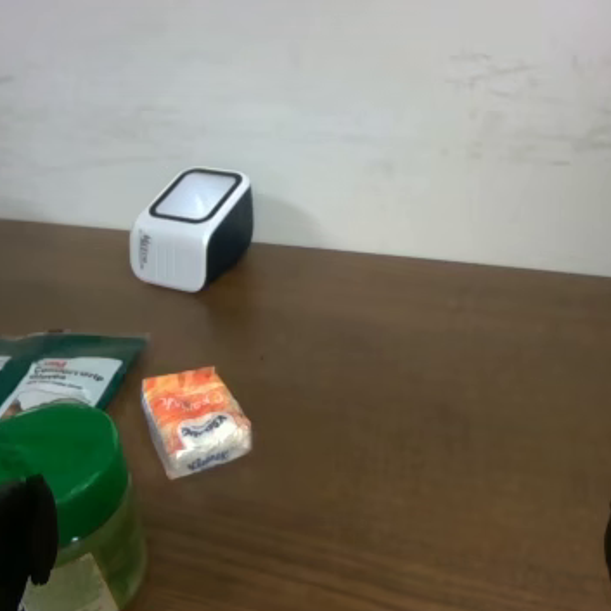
Prompt: how wide would u say the packet at (x=199, y=423) is
Response: A gripper closing on the packet at (x=199, y=423) needs an opening of about 0.054 m.

